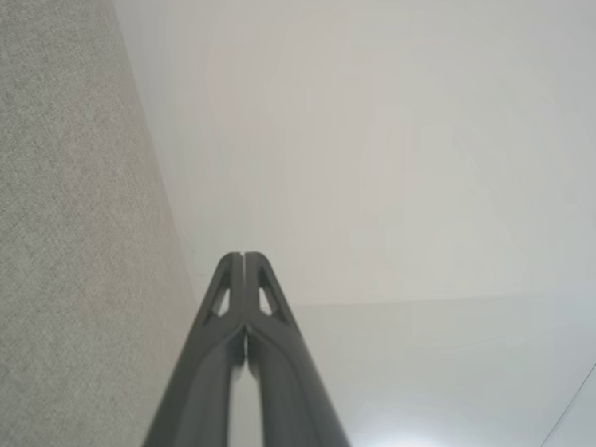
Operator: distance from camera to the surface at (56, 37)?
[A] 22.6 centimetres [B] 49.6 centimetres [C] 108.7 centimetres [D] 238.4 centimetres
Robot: A
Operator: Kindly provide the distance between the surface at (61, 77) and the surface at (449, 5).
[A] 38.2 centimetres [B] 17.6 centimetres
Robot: A
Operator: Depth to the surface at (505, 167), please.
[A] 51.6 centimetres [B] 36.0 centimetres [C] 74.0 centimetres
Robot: A
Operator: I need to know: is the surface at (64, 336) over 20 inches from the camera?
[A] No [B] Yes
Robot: A
